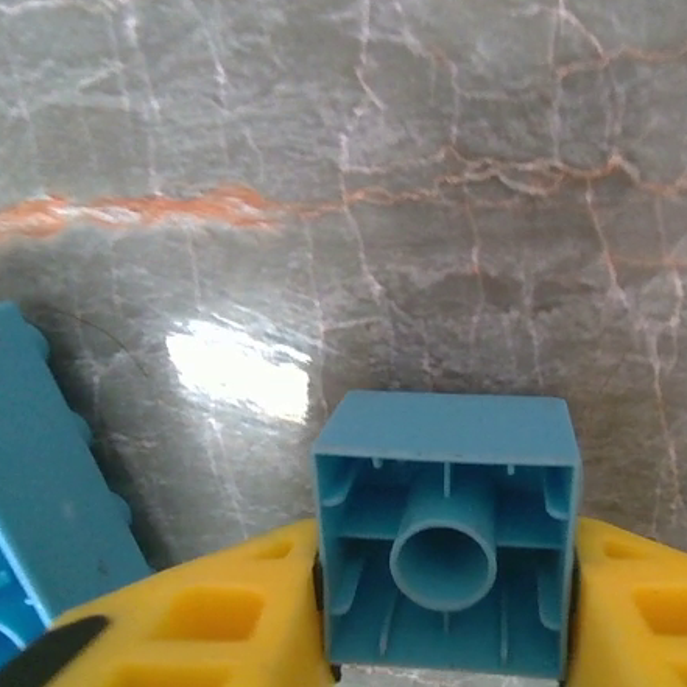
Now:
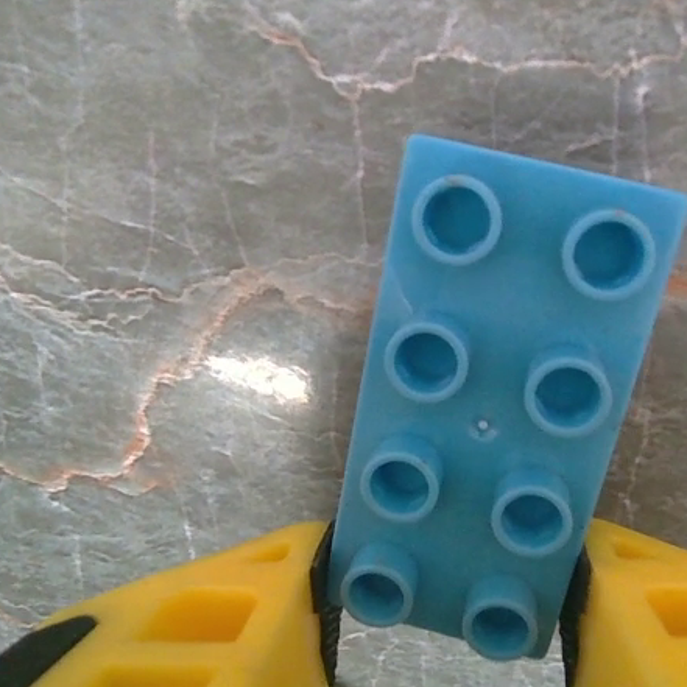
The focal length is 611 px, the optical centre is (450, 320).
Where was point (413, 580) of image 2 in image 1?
moved
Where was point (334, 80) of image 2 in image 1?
out of view
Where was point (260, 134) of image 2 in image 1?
out of view
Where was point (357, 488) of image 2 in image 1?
moved
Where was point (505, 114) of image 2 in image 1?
[21, 54]
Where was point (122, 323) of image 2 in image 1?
out of view
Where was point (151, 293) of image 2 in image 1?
out of view
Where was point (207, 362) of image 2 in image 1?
out of view
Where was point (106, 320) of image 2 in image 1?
out of view
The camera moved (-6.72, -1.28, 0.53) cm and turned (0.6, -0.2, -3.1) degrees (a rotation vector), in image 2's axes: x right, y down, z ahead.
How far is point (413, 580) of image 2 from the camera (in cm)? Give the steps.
Match in image 1: it moved, so can't triangulate
Depth ≈ 7.6 cm
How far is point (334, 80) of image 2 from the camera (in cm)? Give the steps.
Match in image 1: out of view, so can't triangulate
Depth ≈ 8.4 cm
